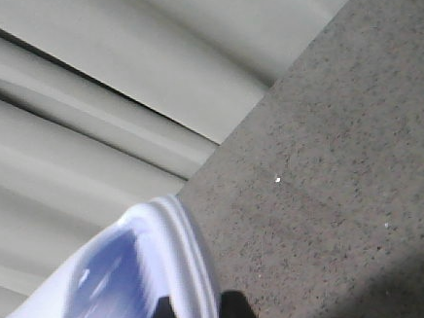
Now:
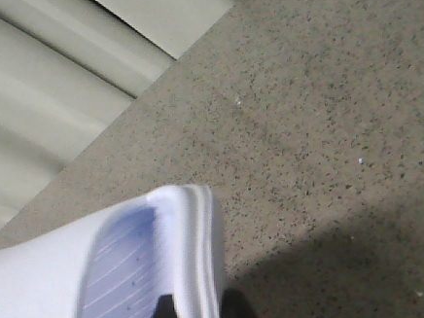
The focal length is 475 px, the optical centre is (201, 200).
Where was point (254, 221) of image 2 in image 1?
[302, 284]
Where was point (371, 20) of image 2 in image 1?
[382, 104]
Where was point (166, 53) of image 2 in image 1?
[207, 139]
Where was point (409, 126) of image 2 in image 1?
[423, 193]
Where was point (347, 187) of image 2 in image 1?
[378, 248]
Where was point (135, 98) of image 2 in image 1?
[187, 180]
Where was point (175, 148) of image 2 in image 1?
[226, 223]
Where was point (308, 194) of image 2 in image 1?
[346, 256]
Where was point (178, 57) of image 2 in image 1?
[221, 143]
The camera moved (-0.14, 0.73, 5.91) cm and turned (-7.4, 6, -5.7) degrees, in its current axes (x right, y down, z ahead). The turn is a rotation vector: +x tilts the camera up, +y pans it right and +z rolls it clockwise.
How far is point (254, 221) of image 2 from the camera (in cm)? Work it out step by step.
In image 1: (302, 284)
Lens distortion: small
Without the rotation = (302, 284) rotated by (7.4, -6, 5.7) degrees = (244, 228)
Parallax in x = 244 - 254 = -10 px
Pixels from centre = 244 - 201 = 43 px
Depth = (focal length × move right - pixels from centre × move ahead) / parallax = (475 × (-0.14) - 43 × 5.91) / (-10) = (-66.5 - 254.13) / (-10) = -320.63 / (-10) = 32.1 cm
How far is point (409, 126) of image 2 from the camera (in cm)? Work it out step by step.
In image 1: (423, 193)
Lens distortion: small
Without the rotation = (423, 193) rotated by (7.4, -6, 5.7) degrees = (369, 152)
Parallax in x = 369 - 409 = -40 px
Pixels from centre = 369 - 201 = 168 px
Depth = (focal length × move right - pixels from centre × move ahead) / parallax = (475 × (-0.14) - 168 × 5.91) / (-40) = (-66.5 - 992.88) / (-40) = -1059.38 / (-40) = 26.5 cm
